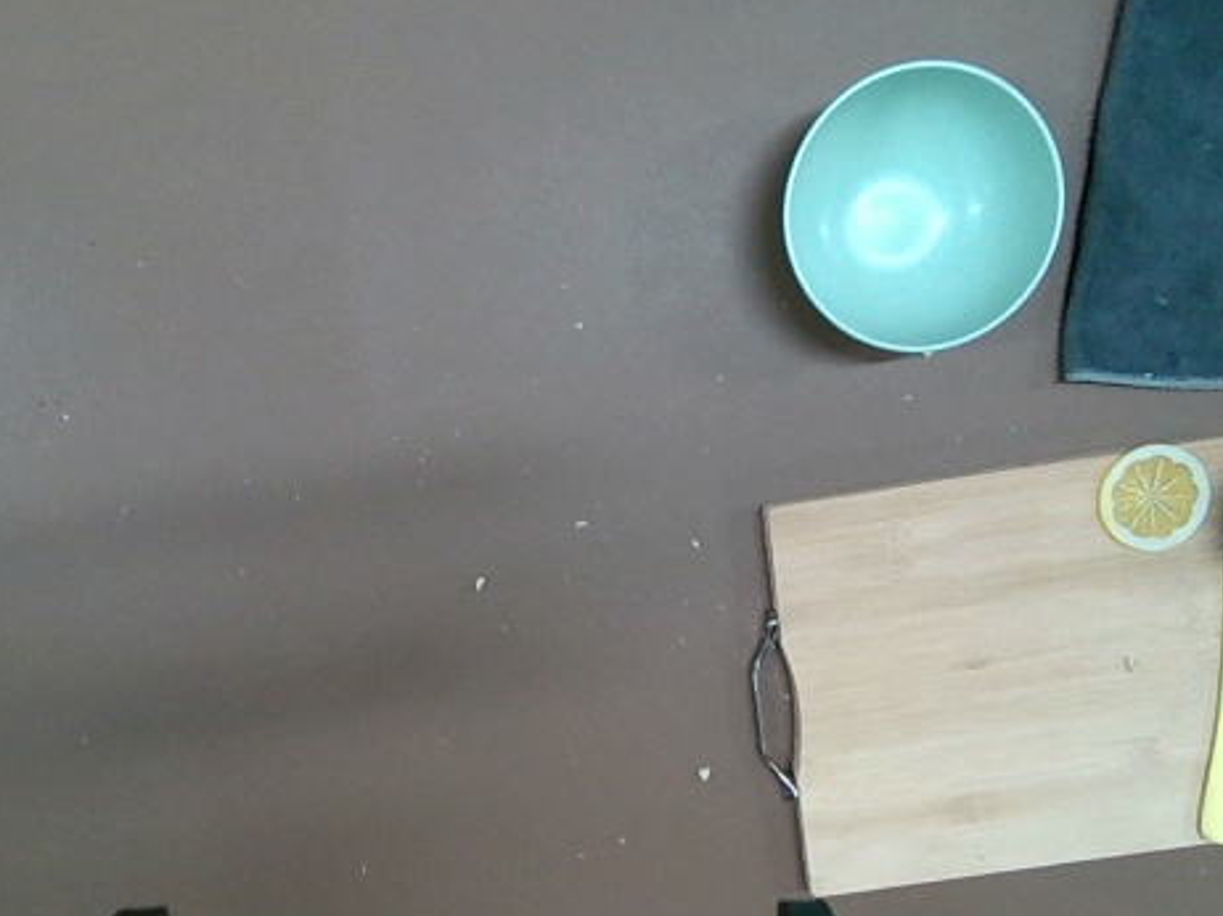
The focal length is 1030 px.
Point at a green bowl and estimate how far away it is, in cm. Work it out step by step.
Location: (925, 183)
Edge pixels: (923, 62), (923, 350)
Apparent span = 350 - 62 = 288 px
Physical span ≈ 13.5 cm
Distance from the camera = focal length · physical span / apparent span = 1030 · 13.5 / 288 = 48.3 cm
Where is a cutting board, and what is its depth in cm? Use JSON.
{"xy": [1001, 668], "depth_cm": 57.3}
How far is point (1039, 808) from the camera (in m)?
0.589
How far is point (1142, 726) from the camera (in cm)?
57.8
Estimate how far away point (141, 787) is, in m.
0.607
